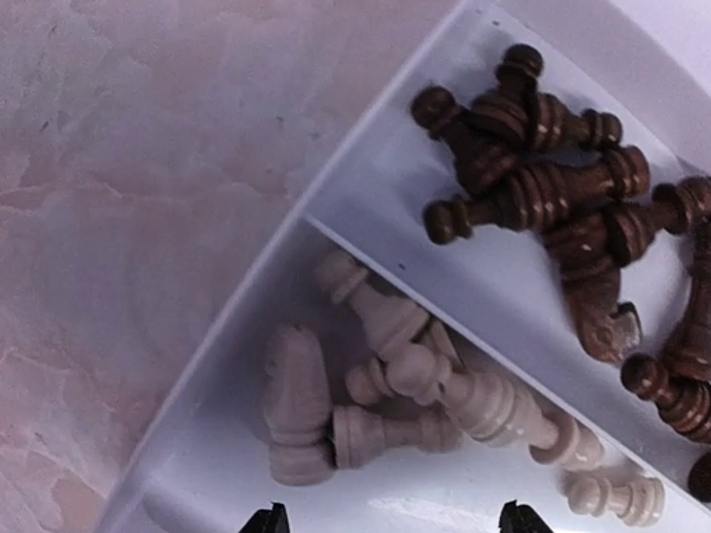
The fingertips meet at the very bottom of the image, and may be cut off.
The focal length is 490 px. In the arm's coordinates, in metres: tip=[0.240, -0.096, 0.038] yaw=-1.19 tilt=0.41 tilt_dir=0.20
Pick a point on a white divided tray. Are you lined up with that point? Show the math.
White divided tray: pixel (706, 86)
Spot straight below the gripper: (383, 471)
Gap right in the image ≈ 0.105 m
Gap up in the image ≈ 0.111 m
Image right, in the arm's axes = (cos(yaw), sin(yaw)) = (cos(-1.19), sin(-1.19)) = (0.372, -0.928)
Image up, in the arm's axes = (-sin(yaw), cos(yaw)) = (0.928, 0.372)
Move = gap right * image right + gap up * image up = 0.105 * (0.372, -0.928) + 0.111 * (0.928, 0.372) = (0.142, -0.056) m
Target = tip + move = (0.240, -0.096) + (0.142, -0.056) = (0.382, -0.152) m
Length of the move = sqrt(0.142^2 + (-0.056)^2) = 0.153 m
Lined up (within 0.02 m)? 0.153 >= 0.02, so no
